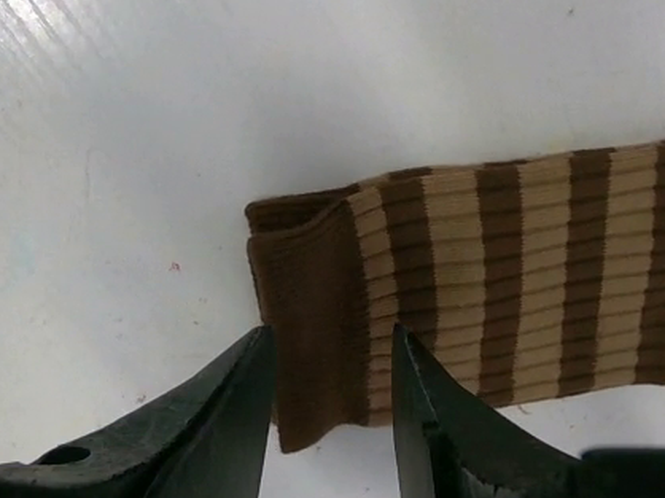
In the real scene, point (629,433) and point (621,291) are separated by 0.059 meters, point to point.
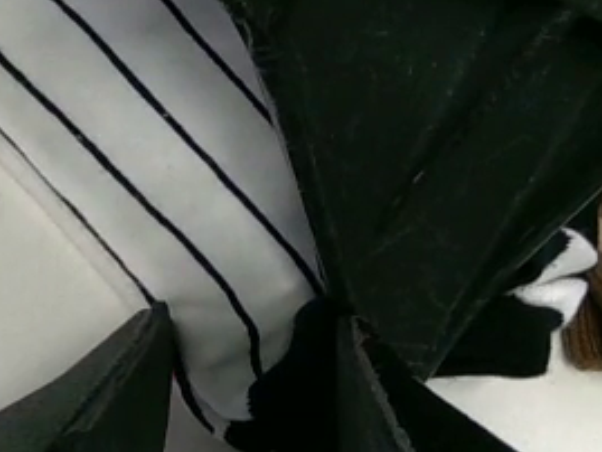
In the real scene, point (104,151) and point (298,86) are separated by 0.053 meters, point to point.
